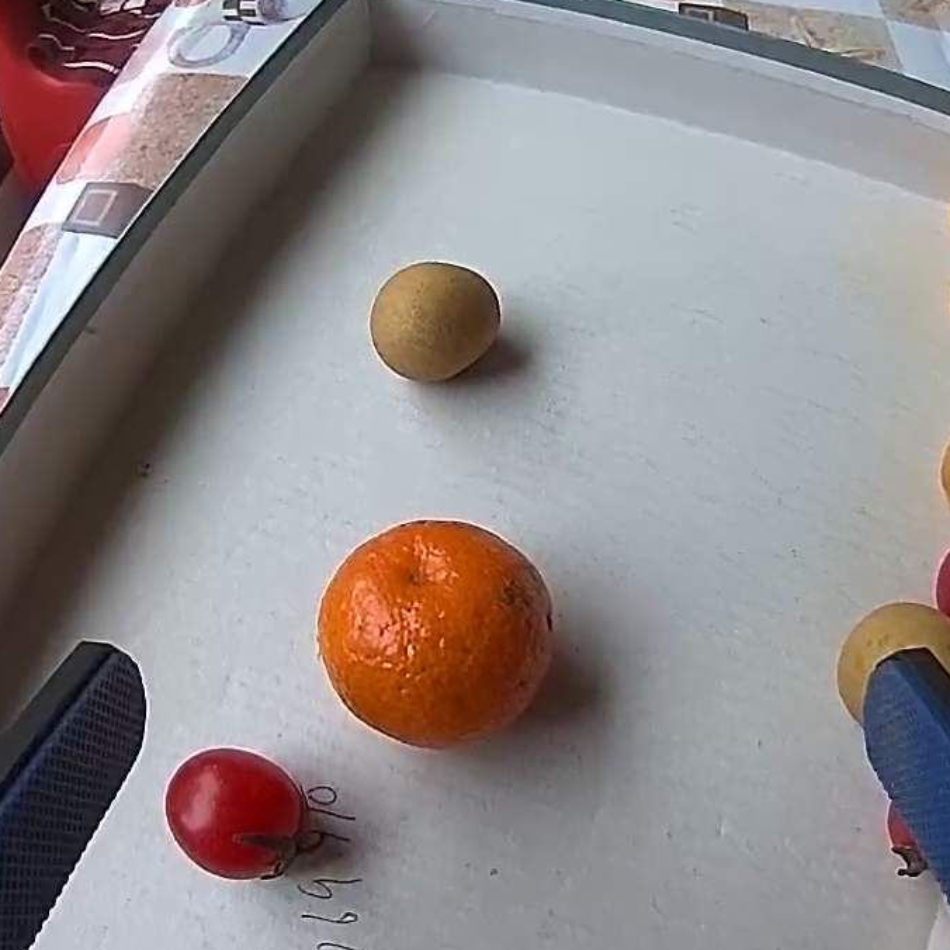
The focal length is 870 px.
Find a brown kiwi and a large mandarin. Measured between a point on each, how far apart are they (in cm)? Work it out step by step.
Brown kiwi: at (436, 321), depth ≈ 17.8 cm
Large mandarin: at (436, 633), depth ≈ 12.8 cm
Gap in the image plane ≈ 5.2 cm
Depth gap = 17.8 − 12.8 = 5.0 cm
Straight-line distance = √(gap in the image plane² + depth gap²) = √(5.2² + 5.0²) = 7.2 cm
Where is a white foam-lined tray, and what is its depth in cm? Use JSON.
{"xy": [717, 47], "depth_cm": 21.7}
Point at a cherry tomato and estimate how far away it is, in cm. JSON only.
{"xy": [235, 812], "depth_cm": 12.5}
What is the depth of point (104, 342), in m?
0.18
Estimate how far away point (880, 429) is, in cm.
18.5
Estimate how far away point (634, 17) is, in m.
0.22
